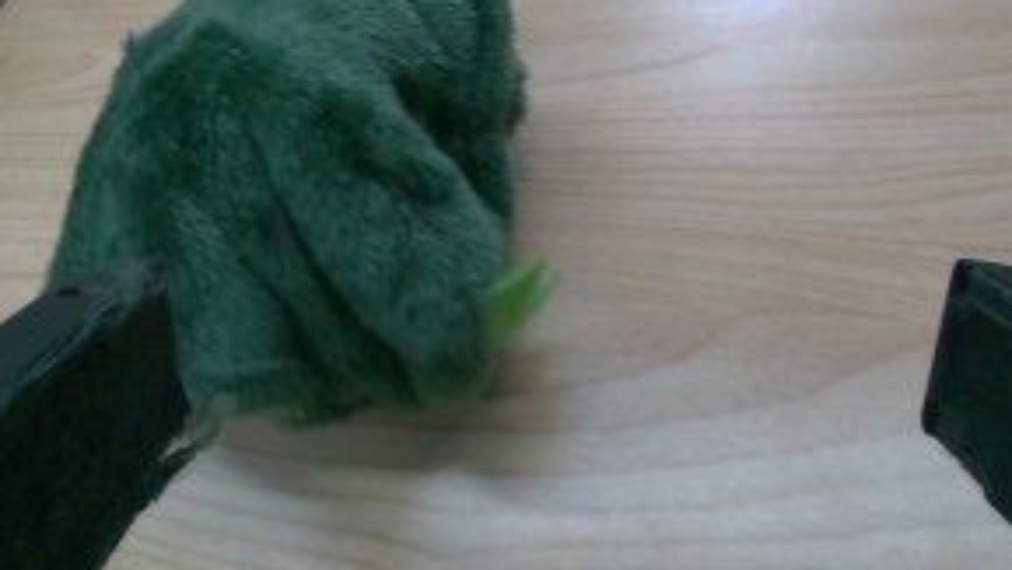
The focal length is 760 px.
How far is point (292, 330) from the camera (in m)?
0.148
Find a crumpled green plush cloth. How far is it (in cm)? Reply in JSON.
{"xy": [327, 173], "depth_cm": 14.4}
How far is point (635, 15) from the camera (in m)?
0.255
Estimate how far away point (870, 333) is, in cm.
18.4
